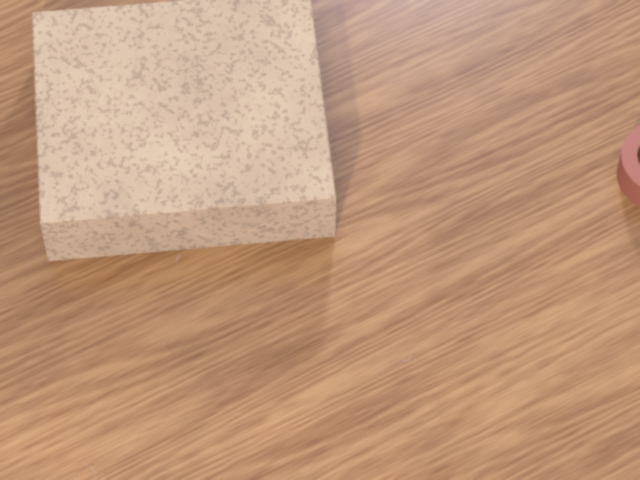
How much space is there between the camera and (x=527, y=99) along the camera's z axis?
1.13 m

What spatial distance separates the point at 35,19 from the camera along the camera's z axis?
1.11 meters

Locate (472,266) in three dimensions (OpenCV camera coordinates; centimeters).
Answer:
(8.2, 1.4, 107.7)

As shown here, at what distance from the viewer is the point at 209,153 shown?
3.490ft

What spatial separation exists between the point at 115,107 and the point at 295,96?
0.318 ft

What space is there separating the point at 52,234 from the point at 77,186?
2.8 cm

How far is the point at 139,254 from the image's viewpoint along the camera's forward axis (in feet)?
3.54

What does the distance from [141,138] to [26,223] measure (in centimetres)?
8.1

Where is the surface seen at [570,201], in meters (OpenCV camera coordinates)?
(0.137, -0.021, 1.098)

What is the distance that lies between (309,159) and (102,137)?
0.11m

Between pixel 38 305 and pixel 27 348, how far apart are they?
2.6cm

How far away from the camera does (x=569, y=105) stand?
44.51 inches

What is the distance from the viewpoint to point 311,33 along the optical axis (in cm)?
110.4

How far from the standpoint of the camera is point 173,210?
104.6 centimetres

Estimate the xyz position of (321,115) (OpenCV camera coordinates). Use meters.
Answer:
(0.001, -0.067, 1.076)

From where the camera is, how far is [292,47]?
109.9 centimetres

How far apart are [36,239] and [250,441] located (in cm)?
16.8

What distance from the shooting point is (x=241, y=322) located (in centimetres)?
105.9
